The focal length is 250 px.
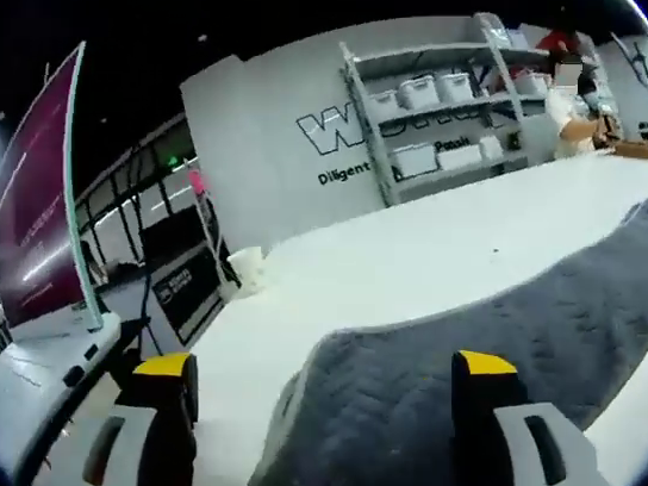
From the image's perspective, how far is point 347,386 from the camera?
180mm

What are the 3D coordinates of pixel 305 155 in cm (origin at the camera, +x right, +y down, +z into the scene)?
(-18.6, -88.4, 244.5)

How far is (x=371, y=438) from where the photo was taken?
12.5 cm

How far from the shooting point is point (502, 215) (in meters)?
0.443

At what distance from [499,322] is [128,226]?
4270 millimetres

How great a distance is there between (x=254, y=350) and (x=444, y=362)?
0.225 metres

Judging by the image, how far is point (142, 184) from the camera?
2900 millimetres

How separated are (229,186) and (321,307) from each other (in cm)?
232.4

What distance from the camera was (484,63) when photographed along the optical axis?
200.9 cm

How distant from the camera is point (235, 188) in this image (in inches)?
93.79

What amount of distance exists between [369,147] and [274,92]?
1.156 metres

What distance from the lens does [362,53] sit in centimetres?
215.0

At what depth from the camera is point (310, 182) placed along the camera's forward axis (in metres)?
2.511

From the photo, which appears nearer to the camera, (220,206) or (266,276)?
(266,276)

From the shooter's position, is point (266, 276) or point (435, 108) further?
point (435, 108)

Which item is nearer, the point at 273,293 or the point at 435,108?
the point at 273,293

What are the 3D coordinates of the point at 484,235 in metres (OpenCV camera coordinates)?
(0.287, -0.015, 0.388)
